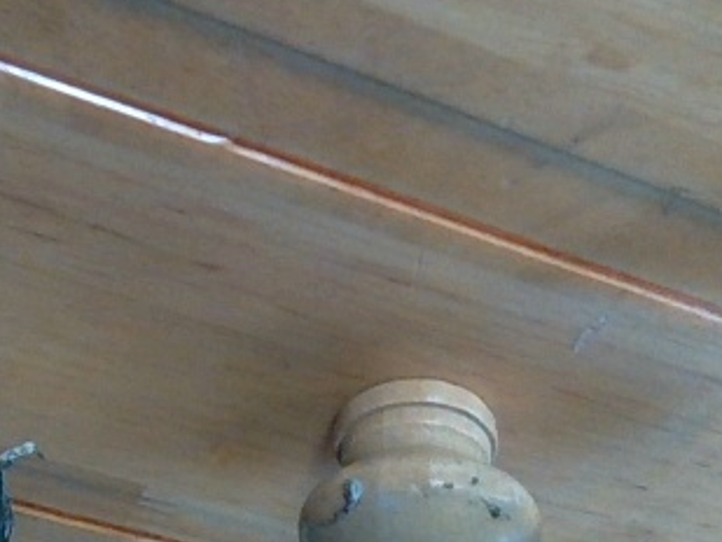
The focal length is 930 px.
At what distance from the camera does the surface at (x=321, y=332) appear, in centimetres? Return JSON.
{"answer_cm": 10.0}
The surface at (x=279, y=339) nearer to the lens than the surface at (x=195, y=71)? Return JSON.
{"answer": false}
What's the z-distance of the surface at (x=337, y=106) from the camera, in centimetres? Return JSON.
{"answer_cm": 8.0}
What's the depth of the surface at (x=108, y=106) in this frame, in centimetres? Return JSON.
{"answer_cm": 8.0}
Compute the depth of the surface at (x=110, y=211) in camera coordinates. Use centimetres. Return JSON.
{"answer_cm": 8.8}
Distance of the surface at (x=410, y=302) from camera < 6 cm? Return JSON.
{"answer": false}
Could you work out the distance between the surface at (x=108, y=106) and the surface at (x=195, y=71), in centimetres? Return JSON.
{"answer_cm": 0.9}
